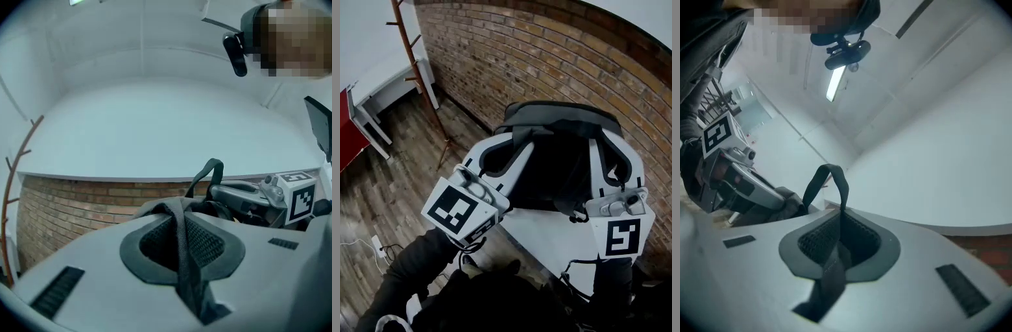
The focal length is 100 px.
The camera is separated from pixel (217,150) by 0.603 metres.
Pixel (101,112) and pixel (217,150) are 1.067 metres apart.
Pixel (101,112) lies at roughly 0.793 metres from the camera.
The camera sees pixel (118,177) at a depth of 0.541 metres.
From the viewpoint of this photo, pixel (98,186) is 0.646 metres away.
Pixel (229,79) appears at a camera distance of 1.166 metres.
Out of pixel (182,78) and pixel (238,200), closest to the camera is pixel (238,200).
